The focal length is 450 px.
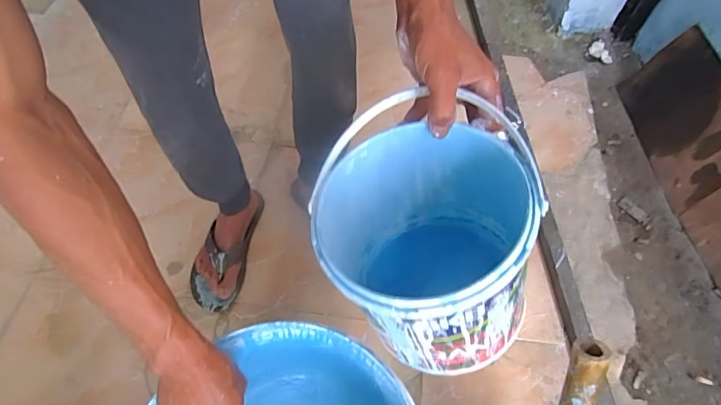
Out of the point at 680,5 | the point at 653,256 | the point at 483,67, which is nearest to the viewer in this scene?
the point at 483,67

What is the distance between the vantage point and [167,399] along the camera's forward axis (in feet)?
1.41

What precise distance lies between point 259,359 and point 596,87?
1086mm

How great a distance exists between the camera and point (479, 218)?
0.52 metres

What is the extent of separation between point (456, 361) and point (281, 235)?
1.981 ft

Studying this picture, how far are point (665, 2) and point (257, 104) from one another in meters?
1.06

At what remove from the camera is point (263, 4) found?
4.452 feet

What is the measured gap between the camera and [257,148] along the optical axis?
3.621 feet

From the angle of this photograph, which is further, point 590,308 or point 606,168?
point 606,168

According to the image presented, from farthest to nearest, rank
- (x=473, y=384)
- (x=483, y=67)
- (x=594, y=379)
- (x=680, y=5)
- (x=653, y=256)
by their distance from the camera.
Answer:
(x=680, y=5) → (x=653, y=256) → (x=473, y=384) → (x=594, y=379) → (x=483, y=67)

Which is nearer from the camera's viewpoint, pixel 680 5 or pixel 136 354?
pixel 136 354

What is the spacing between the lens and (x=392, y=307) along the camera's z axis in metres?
0.32

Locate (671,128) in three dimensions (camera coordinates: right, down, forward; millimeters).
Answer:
(721, -172, 1049)

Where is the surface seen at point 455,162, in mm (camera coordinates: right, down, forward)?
(96, -40, 455)

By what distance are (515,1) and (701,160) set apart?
2.462ft

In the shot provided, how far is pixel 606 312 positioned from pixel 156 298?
2.704ft

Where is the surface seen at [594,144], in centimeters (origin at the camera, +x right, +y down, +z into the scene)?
(58.1, -14.4, 112.6)

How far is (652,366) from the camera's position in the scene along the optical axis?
0.84 meters

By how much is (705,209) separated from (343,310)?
2.562 ft

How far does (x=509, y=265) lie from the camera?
317 mm

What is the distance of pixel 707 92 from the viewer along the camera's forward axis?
97.9 centimetres

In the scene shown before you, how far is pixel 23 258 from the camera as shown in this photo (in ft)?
3.10
